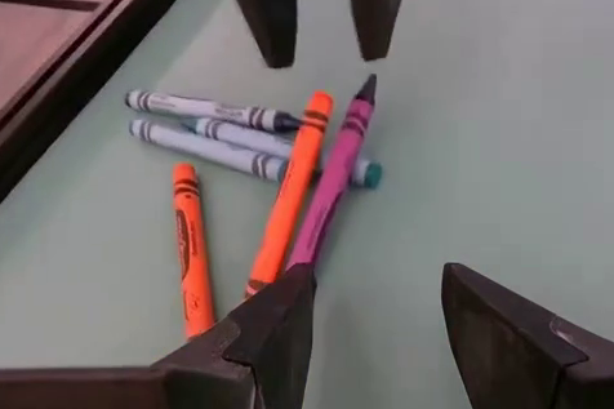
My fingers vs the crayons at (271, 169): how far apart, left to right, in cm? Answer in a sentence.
The sideways correction needed to align the end effector with the crayons at (271, 169) is 3.5cm to the left.
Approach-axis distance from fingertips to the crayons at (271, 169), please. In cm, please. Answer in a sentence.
The axial distance from the jaws to the crayons at (271, 169) is 5.1cm.
